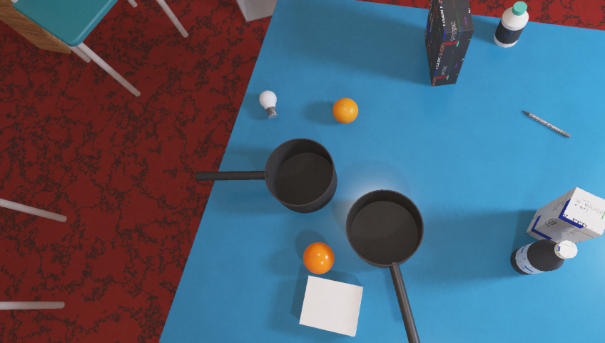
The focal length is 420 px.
Question: From this vantage point, how far off is the spot at 216,128 (millimetres)? Answer in a sentence.
Answer: The range from the camera to the spot at 216,128 is 1912 millimetres.

Question: Depth reading at the box at 331,306 (millimetres)? Answer in a sentence.
Answer: The distance from the camera to the box at 331,306 comes out to 940 millimetres.

Question: depth of the bottle at 511,25
[millimetres] Answer in a sentence.
Answer: Seen from the camera, the bottle at 511,25 lies at a depth of 1016 millimetres.

Question: How far off is the pen at 547,124 from whoever took this picture (millimetres)? Answer in a sentence.
Answer: Relative to the camera, the pen at 547,124 sits at a depth of 1011 millimetres.

Question: Let me know the depth of the spot at 322,312. [millimetres] Answer in a sentence.
Answer: From the lens, the spot at 322,312 is about 939 millimetres away.

Question: Compute the depth of the pot at 387,239 in camera coordinates. [millimetres] Answer in a sentence.
Answer: The pot at 387,239 appears at a camera distance of 1002 millimetres.

Question: What depth would a depth sensor at the camera report for the spot at 122,60 (millimetres)? Tell me briefly.
Answer: The depth of the spot at 122,60 is 2124 millimetres.

Question: Along the viewing direction, how far away is the spot at 598,83 (millimetres)? Answer in a sentence.
Answer: In camera coordinates, the spot at 598,83 has a depth of 1026 millimetres.

